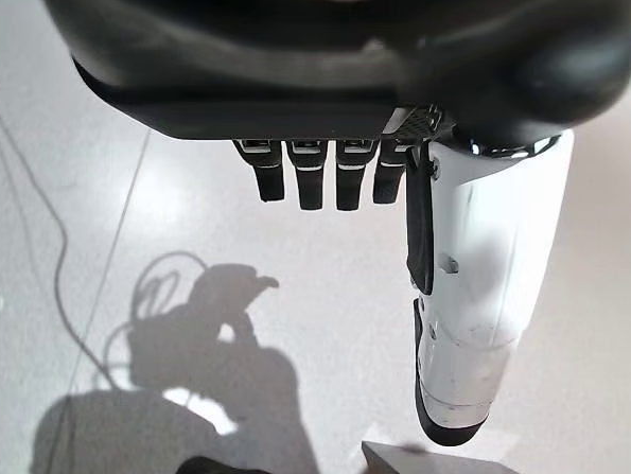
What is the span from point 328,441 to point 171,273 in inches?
13.61

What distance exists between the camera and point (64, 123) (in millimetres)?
540

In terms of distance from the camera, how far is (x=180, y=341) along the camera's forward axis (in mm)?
507

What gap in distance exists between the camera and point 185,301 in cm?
52.3

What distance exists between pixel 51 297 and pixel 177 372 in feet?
0.638

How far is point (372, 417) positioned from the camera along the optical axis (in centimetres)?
54.9

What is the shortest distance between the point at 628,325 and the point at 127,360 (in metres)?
1.006

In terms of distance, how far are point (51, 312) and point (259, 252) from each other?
0.930 ft

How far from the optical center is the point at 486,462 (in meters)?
0.576

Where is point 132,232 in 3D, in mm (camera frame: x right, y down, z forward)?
(-274, -7, 528)

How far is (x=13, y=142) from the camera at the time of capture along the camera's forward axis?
0.515 metres

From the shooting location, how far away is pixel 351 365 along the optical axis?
0.563 meters

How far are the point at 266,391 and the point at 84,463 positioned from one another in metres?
0.230

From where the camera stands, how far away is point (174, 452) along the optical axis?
468 millimetres

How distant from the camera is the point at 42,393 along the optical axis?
44.9 cm

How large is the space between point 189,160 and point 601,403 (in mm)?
924

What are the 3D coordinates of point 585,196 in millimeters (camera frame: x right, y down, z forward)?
(673, -101, 823)

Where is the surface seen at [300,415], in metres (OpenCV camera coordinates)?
(-0.022, 0.266, 0.522)
